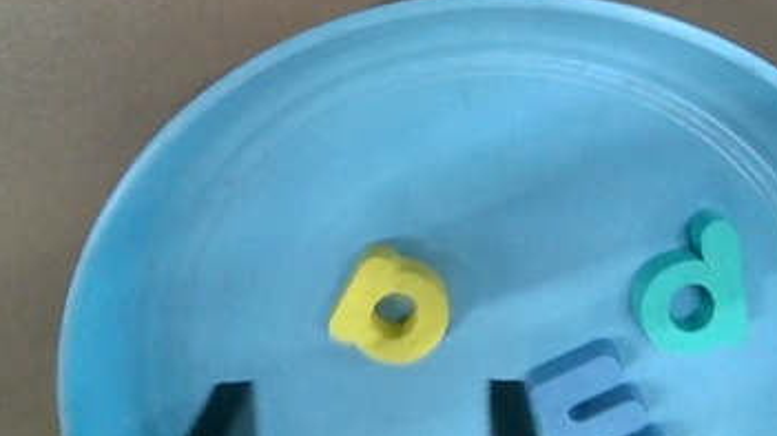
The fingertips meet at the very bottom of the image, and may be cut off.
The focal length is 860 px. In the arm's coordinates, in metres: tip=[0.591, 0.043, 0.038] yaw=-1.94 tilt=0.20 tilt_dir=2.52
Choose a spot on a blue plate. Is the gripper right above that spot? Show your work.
Blue plate: pixel (262, 206)
Where the gripper would land: (387, 330)
Gap right in the image ≈ -0.028 m
Gap up in the image ≈ 0.029 m
Image right, in the arm's axes = (cos(yaw), sin(yaw)) = (cos(-1.94), sin(-1.94)) = (-0.361, -0.933)
Image up, in the arm's axes = (-sin(yaw), cos(yaw)) = (0.933, -0.361)
Move = gap right · image right + gap up · image up = -0.028 · (-0.361, -0.933) + 0.029 · (0.933, -0.361) = (0.037, 0.016) m
New position = tip + move = (0.591, 0.043) + (0.037, 0.016) = (0.628, 0.059) m
Distance to move = √(0.037² + 0.016²) = 0.040 m
Lined up (within 0.02 m)? 0.040 ≥ 0.02, so no
